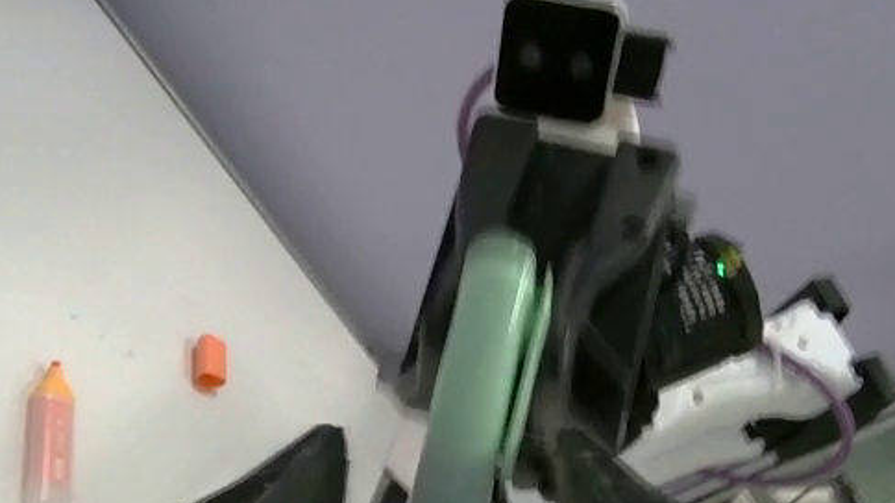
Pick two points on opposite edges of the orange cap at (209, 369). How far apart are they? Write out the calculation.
Real size ≈ 4.4 cm
Opposite edges: (209, 335), (209, 391)
Apparent size = 391 − 335 = 56 px
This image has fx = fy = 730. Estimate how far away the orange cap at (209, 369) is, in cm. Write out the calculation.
Depth = focal length × real size / apparent size = 730 × 4.4 / 56 = 57.4 cm
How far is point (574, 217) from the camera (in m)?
0.236
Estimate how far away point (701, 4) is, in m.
0.673
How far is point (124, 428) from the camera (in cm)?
47.5
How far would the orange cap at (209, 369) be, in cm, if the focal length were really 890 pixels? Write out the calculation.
Depth = focal length × real size / apparent size = 890 × 4.4 / 56 = 69.9 cm
